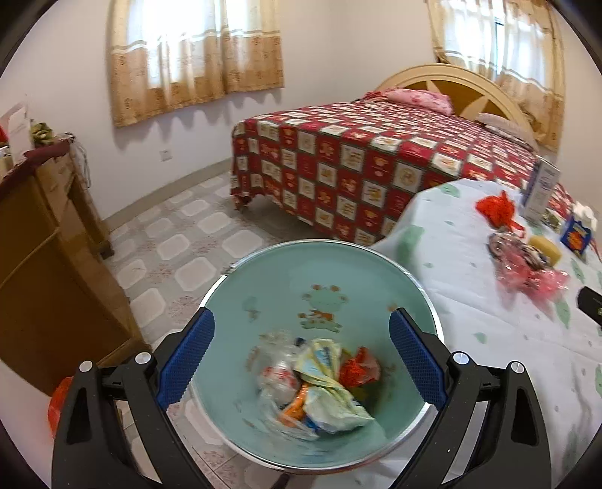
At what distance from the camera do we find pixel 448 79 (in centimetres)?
149.2

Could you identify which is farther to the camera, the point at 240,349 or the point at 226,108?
the point at 226,108

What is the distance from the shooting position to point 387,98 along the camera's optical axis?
5.595 ft

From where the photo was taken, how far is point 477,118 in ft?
4.567

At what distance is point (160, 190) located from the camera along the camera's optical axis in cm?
156.3

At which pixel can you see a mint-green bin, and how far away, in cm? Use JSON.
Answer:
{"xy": [263, 286], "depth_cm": 26.7}

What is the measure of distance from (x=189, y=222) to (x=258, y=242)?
1.754ft

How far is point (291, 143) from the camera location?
0.849m

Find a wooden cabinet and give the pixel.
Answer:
[41, 263]

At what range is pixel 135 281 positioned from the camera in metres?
0.990

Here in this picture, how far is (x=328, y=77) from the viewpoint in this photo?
2.231 metres

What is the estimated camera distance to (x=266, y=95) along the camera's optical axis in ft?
6.062

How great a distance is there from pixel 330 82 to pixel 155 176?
2.236 meters

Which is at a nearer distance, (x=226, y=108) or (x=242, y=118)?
(x=226, y=108)

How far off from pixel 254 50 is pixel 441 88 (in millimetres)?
1827

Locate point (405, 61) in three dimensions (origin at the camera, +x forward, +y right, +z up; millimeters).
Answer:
(1698, 1109, 1986)

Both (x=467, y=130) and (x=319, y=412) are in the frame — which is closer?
(x=319, y=412)

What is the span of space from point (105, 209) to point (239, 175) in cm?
113.6

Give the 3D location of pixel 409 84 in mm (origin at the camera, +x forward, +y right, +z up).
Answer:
(1808, 1148, 1720)
